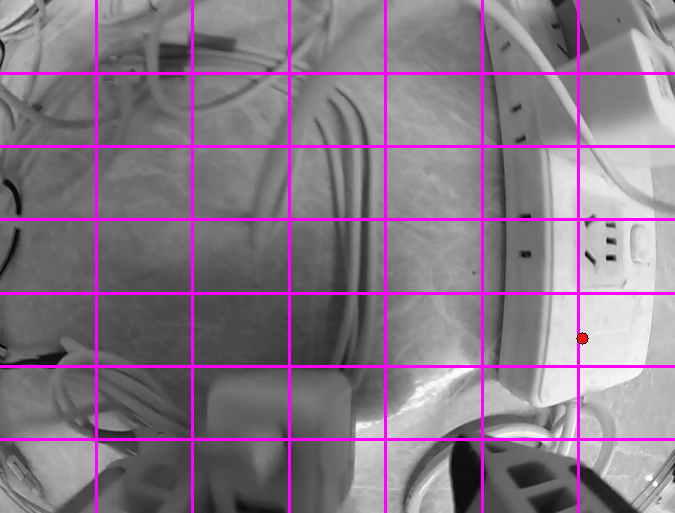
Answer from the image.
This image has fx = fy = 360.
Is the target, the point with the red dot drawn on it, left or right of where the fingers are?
For the point with the red dot drawn on it, it's right.

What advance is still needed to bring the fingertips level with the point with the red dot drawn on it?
0.9 inches or so.

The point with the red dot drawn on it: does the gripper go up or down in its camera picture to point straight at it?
Go up.

